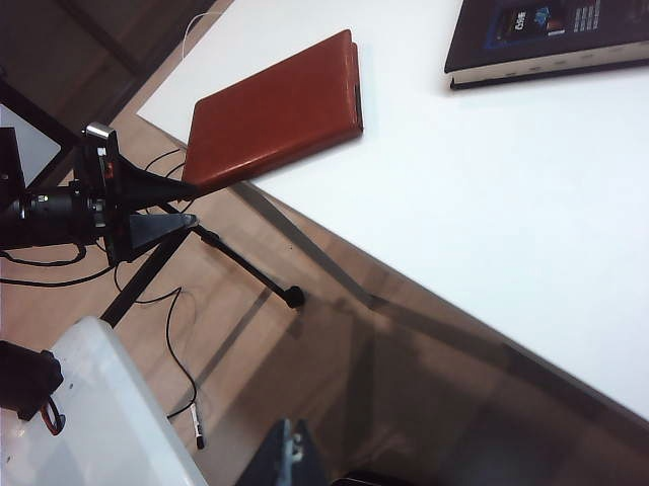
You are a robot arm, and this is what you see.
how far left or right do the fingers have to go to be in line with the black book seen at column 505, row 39 right: 147 millimeters
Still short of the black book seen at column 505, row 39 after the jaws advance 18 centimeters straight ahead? yes
